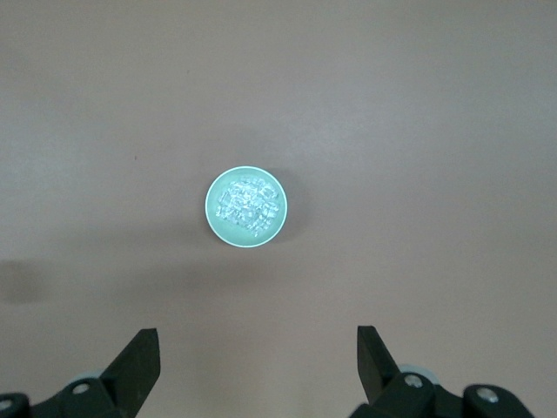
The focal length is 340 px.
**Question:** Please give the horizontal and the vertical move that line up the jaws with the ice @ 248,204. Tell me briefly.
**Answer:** Move 0.040 m left and 0.022 m up.

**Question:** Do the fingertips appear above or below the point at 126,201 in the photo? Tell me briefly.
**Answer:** In the photo, the fingertips are below the point at 126,201.

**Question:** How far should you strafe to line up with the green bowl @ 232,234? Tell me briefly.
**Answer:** Best guess: 0.067 m left.

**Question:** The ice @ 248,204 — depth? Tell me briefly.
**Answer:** Roughly 0.581 m.

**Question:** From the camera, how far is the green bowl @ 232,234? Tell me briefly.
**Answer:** About 0.581 m.

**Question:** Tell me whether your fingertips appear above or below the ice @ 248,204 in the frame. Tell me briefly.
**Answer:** The fingertips appear below the ice @ 248,204 in the frame.

